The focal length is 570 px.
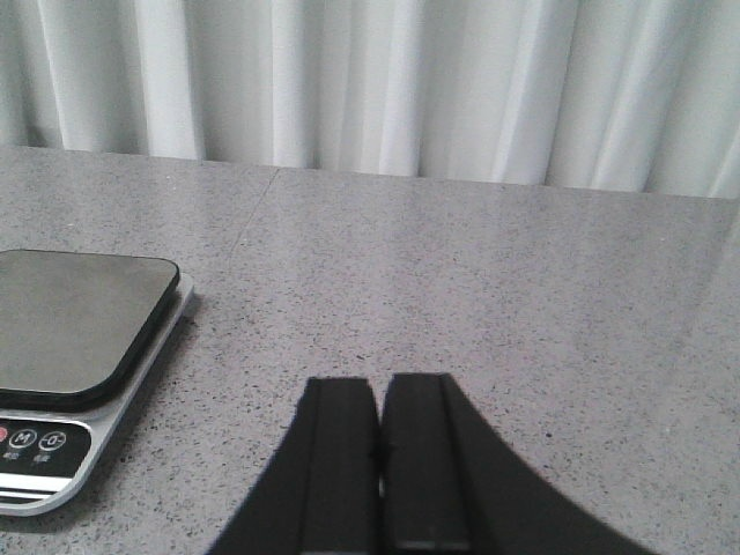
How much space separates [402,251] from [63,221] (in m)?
0.317

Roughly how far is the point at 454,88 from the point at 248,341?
413 millimetres

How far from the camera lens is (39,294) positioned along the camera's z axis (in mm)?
362

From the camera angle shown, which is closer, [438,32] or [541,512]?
[541,512]

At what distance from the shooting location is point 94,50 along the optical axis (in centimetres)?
65.4

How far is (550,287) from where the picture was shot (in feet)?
1.568

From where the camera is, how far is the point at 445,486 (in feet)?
0.263

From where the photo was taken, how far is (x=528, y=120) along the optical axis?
2.157ft

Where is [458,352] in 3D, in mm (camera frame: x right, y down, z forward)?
(64, 61, 393)

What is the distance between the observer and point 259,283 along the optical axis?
457 millimetres

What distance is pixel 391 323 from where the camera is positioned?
1.375ft

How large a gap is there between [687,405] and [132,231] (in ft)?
1.511

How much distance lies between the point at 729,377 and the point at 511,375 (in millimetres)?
148

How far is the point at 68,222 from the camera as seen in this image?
53.2cm

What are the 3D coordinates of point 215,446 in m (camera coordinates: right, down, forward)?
(-0.081, 0.098, 0.308)

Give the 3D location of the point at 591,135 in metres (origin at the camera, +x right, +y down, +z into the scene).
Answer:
(0.264, -0.150, 0.672)

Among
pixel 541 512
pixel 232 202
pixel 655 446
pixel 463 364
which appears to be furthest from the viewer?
pixel 232 202

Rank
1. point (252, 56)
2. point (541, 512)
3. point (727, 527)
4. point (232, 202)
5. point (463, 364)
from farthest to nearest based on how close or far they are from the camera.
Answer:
1. point (252, 56)
2. point (232, 202)
3. point (463, 364)
4. point (727, 527)
5. point (541, 512)

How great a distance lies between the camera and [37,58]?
68.0 centimetres

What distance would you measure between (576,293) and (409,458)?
16.60 inches

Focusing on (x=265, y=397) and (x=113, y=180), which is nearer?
(x=265, y=397)

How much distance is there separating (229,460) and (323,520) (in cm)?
24.9

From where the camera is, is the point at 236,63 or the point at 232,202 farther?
the point at 236,63
